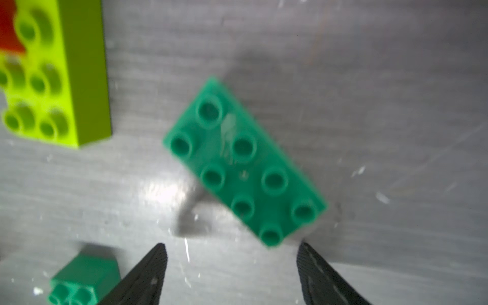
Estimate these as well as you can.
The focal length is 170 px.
1. Which way and how far, on each of its three axes, should the hand travel to reach the dark green lego brick near (87, 278)?
95 mm to the left, 28 mm down and 1 mm forward
